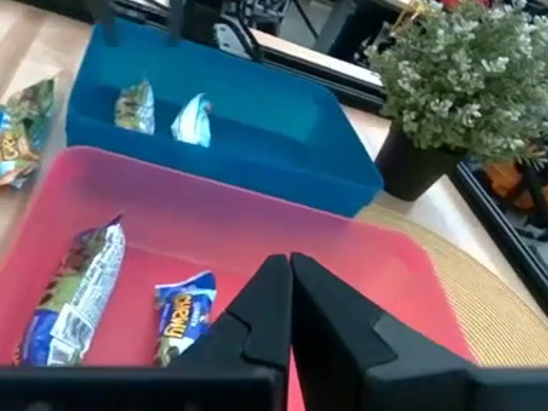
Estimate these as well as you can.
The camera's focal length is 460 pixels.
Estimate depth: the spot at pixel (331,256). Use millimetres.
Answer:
Around 340 millimetres.
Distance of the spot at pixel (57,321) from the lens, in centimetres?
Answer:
Around 22.5 centimetres.
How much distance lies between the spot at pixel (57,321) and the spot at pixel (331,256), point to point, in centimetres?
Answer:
Around 19.0 centimetres.
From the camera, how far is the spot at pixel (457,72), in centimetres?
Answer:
Around 41.4 centimetres.
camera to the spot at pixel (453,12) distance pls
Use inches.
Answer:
Around 17.1 inches.
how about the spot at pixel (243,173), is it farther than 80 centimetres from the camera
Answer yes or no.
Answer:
No.
